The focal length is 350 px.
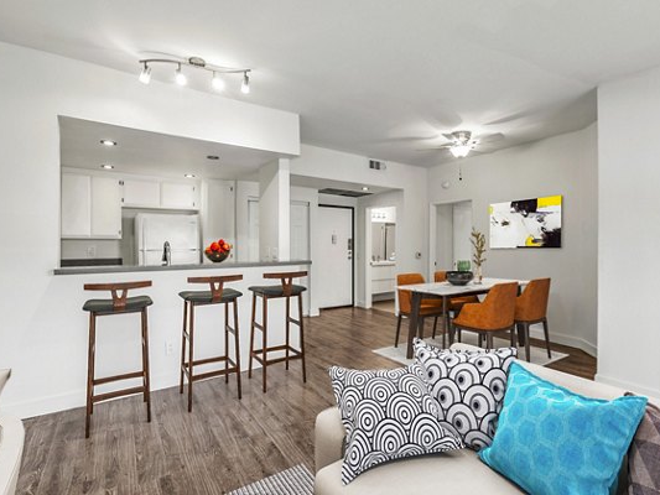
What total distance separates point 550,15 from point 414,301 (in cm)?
265

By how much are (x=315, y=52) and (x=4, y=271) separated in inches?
107

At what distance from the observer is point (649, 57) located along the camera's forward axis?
8.63ft

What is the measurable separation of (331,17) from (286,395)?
110 inches

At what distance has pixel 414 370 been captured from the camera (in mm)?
1426

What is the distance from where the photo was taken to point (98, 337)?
111 inches

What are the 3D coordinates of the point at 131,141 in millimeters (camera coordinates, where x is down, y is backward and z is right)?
(-1005, -3358, -1874)

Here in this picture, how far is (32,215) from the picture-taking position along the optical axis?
8.52 ft

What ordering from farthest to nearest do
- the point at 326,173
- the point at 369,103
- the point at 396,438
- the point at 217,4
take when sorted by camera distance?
the point at 326,173 → the point at 369,103 → the point at 217,4 → the point at 396,438

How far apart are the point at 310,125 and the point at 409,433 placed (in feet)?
12.1

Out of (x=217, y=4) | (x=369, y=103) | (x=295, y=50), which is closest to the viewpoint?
(x=217, y=4)

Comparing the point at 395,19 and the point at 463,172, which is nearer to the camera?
the point at 395,19

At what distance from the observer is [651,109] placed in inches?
110

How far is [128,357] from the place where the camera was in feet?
9.66

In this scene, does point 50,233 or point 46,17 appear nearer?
point 46,17

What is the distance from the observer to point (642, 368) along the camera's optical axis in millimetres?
2832

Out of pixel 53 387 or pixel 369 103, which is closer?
pixel 53 387

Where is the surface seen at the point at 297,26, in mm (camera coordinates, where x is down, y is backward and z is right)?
(-1457, -2309, -209)

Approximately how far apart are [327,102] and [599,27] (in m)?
2.19

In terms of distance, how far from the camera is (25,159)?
8.46 feet

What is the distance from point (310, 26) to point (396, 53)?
2.32ft

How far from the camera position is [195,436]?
231cm

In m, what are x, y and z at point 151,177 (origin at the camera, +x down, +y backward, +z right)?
(-1.02, -5.15, -2.59)
